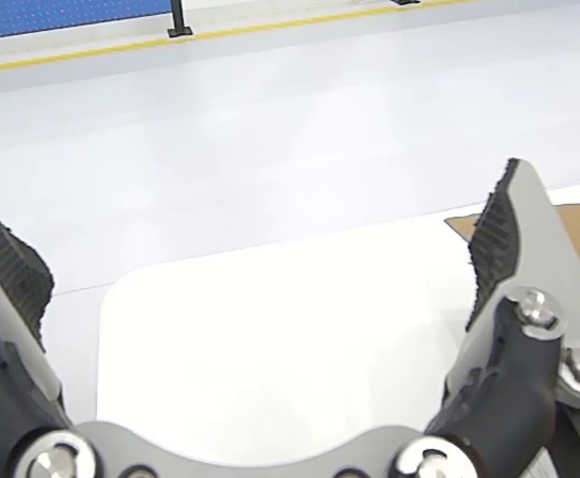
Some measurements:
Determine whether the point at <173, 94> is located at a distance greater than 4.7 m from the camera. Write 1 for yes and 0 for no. 0
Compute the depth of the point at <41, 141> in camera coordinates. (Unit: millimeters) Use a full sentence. The camera is separated from the point at <41, 141> by 1942 mm.
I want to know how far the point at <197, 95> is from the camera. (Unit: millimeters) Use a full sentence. The estimated depth of the point at <197, 95> from the camera is 2188 mm.
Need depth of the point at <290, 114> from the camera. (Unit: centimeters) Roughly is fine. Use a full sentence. From the viewpoint of this photo, the point at <290, 114> is 207 cm away.
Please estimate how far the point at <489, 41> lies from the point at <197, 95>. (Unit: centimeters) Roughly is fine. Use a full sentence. Going straight from the point at <489, 41> to the point at <197, 95> covers 154 cm.
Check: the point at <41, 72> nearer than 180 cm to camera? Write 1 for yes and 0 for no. 0
